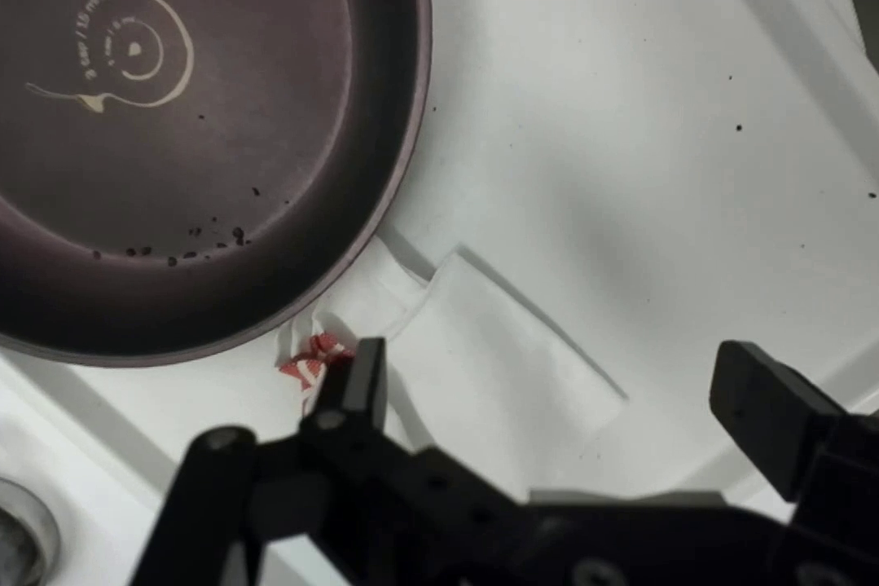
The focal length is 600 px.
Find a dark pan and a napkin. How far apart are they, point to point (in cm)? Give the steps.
Dark pan: at (157, 162), depth ≈ 32.6 cm
Napkin: at (499, 358), depth ≈ 35.2 cm
Offset in the image plane ≈ 21.9 cm
Depth offset = 35.2 - 32.6 = 2.6 cm
Total distance = √(offset in the image plane² + depth offset²) = √(21.9² + 2.6²) = 22.1 cm
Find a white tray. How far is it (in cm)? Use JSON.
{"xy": [687, 162], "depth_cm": 32.3}
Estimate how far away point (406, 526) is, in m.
0.091
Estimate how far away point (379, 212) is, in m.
0.272
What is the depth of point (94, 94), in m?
0.317
